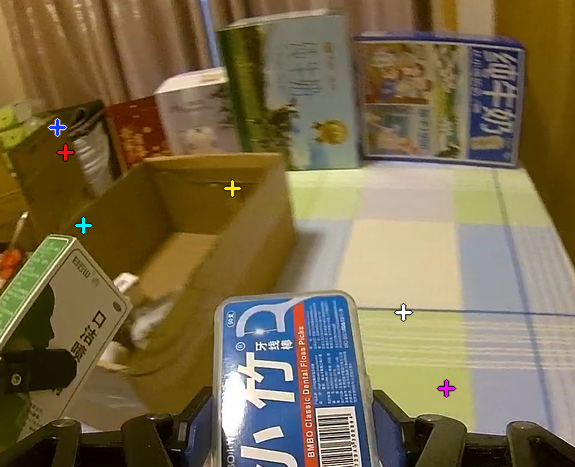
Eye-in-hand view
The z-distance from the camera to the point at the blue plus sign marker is 137.0 centimetres.
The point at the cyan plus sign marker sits 47.4 centimetres from the camera.
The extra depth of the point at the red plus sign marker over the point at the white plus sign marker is 98.1 centimetres.
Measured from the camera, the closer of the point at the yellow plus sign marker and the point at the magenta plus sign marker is the point at the magenta plus sign marker.
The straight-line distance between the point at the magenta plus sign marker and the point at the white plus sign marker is 10.7 centimetres.
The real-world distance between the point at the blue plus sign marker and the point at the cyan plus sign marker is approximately 114.7 centimetres.
